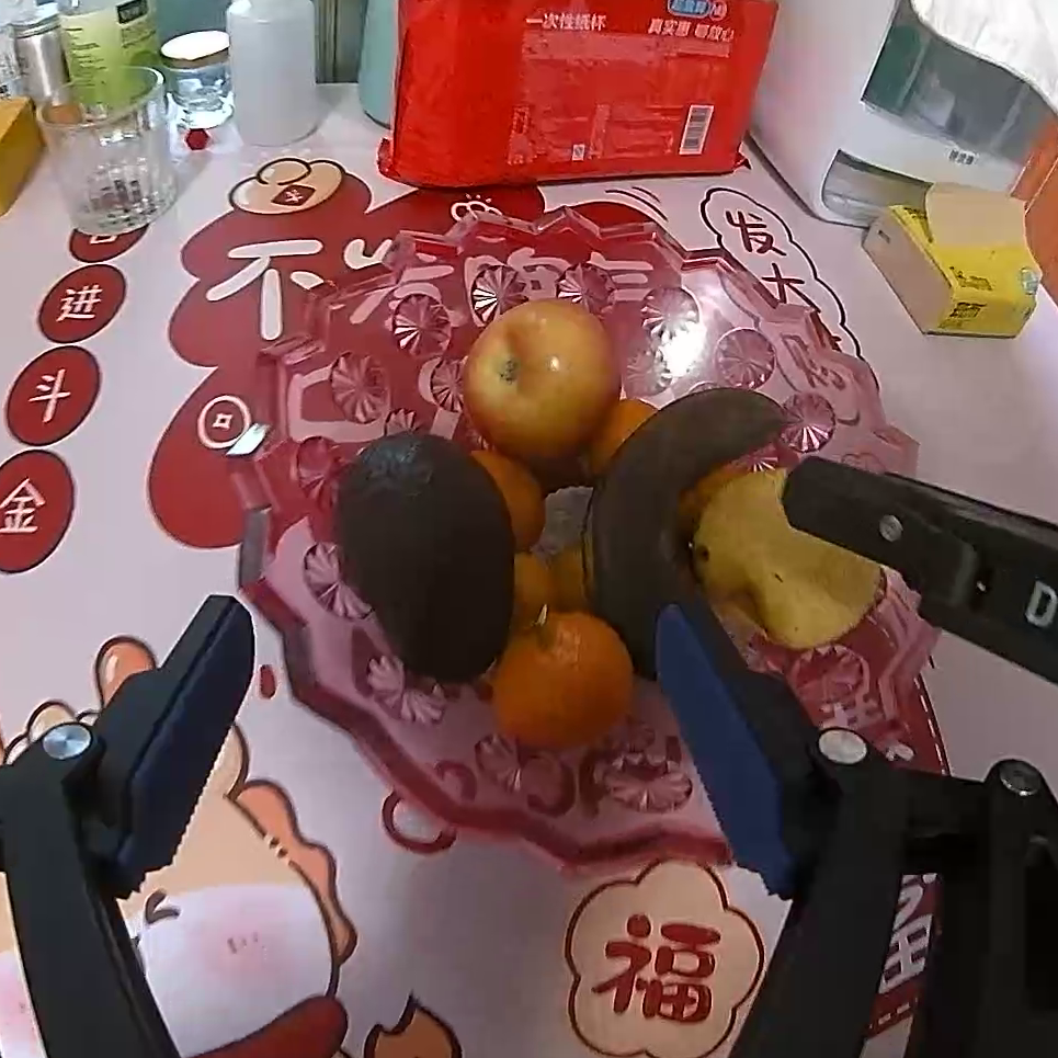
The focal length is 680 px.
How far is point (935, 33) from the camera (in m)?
0.286
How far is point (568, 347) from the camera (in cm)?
24.8
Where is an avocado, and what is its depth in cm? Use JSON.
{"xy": [423, 524], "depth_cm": 19.8}
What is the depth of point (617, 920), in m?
0.194
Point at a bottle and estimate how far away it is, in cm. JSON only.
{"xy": [271, 24], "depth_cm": 37.8}
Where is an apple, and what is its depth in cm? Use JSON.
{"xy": [538, 376], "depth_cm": 24.9}
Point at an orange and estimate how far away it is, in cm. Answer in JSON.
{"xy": [562, 678], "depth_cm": 19.1}
